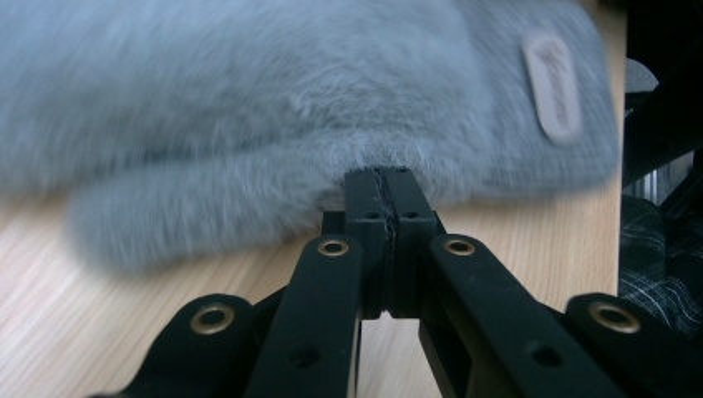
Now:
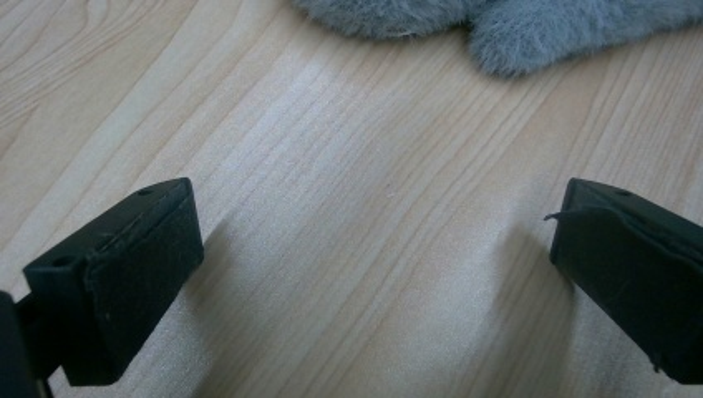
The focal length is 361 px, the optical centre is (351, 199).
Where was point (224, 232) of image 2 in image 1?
out of view
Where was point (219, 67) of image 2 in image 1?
out of view
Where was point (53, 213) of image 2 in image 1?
out of view
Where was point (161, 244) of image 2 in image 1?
on the gripper
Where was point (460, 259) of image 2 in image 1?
out of view
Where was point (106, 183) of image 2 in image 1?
out of view
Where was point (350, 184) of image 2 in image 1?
out of view
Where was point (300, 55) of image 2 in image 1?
out of view
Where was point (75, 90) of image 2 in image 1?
out of view
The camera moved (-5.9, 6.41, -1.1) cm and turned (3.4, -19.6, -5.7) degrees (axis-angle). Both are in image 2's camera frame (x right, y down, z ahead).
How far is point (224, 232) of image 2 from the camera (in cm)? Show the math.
Same point in image 1: out of view, so can't triangulate
Depth ≈ 9.8 cm
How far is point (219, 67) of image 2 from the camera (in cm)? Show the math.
Same point in image 1: out of view, so can't triangulate
Depth ≈ 11.9 cm
